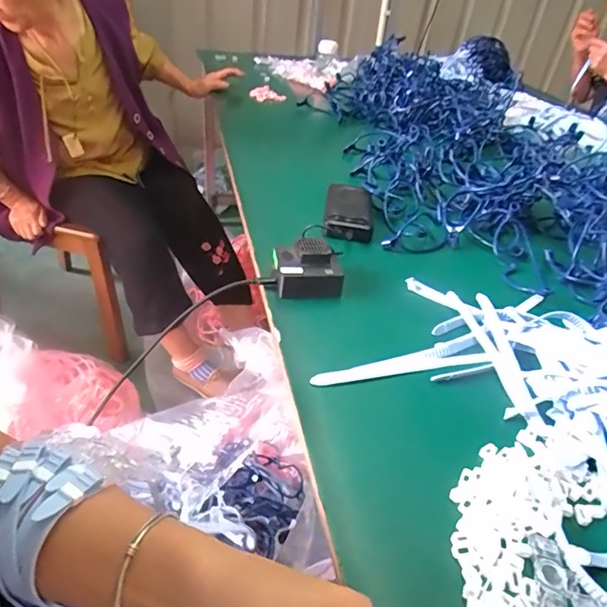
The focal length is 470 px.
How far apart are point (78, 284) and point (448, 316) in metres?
1.690

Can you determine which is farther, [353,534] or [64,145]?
[64,145]

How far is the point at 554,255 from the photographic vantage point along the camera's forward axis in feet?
2.320

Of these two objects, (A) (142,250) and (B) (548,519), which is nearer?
(B) (548,519)

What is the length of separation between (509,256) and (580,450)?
1.208ft

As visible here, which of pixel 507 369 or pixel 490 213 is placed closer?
pixel 507 369

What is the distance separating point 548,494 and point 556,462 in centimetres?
3.5

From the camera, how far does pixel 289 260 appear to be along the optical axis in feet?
1.899

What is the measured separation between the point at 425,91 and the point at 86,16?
826 millimetres

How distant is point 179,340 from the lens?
4.162ft

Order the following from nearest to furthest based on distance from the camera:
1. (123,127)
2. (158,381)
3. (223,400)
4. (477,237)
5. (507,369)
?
(507,369)
(477,237)
(223,400)
(123,127)
(158,381)

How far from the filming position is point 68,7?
100.9 cm

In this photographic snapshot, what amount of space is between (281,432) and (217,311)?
0.877m

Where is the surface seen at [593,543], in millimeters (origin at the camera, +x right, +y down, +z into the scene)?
(218, 180, 352)

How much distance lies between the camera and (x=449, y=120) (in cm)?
115.1

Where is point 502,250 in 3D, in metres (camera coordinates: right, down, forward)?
(0.300, -0.080, 0.709)

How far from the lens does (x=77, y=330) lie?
183.1cm

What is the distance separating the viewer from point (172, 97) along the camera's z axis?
7.246 ft

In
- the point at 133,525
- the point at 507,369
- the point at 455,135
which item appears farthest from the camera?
the point at 455,135

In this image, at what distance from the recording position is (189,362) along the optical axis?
1.273m

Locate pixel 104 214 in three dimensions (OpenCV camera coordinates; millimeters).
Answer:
(-512, -228, 1203)

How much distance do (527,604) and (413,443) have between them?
6.05 inches

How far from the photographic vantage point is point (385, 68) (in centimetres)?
155.0
